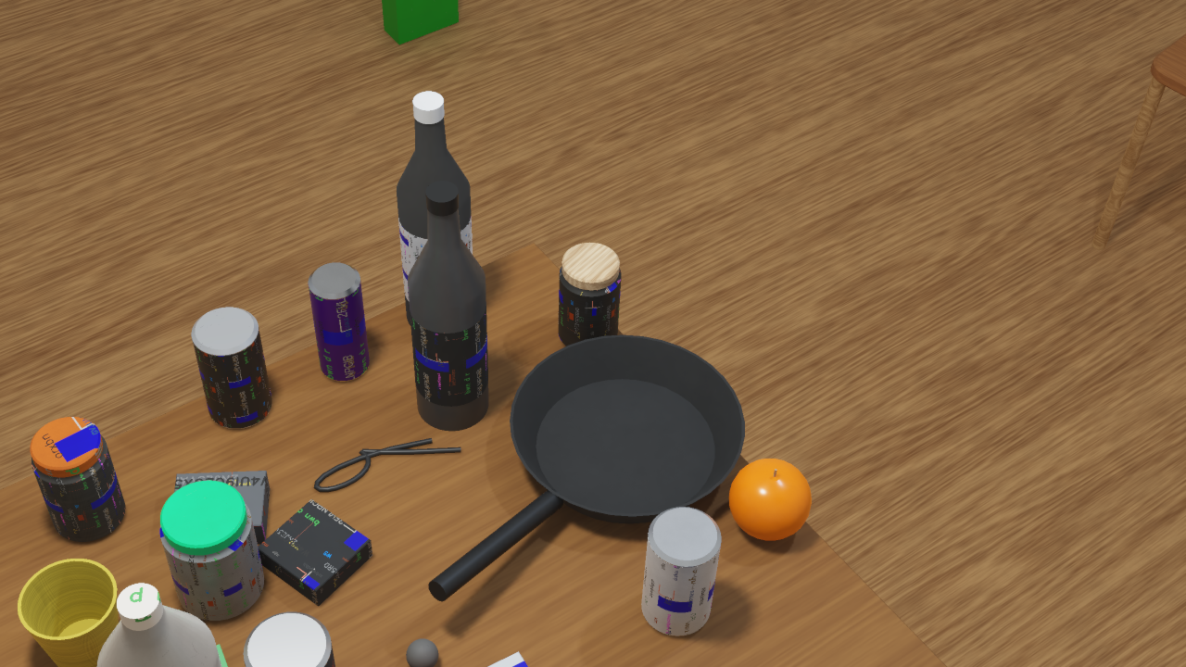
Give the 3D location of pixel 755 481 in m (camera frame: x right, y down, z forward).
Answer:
(0.157, 0.143, 1.514)

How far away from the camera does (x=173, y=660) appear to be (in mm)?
1143

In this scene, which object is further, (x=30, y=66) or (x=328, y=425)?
(x=30, y=66)

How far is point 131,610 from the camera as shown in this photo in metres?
1.114

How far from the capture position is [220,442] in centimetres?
161.7

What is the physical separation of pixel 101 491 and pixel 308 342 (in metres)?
1.494

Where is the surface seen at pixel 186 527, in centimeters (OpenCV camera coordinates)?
(-36.3, 17.3, 139.6)

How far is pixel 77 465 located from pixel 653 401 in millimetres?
587

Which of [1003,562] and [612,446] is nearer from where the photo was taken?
[612,446]

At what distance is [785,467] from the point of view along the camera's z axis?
1.526m

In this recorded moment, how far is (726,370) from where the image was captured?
2.957 m

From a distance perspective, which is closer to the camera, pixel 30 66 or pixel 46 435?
pixel 46 435

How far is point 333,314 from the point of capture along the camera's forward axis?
62.88 inches

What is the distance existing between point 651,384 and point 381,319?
0.313 metres

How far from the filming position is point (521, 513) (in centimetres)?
150.3

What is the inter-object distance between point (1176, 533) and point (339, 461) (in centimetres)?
171.5

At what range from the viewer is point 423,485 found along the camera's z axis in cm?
158.6
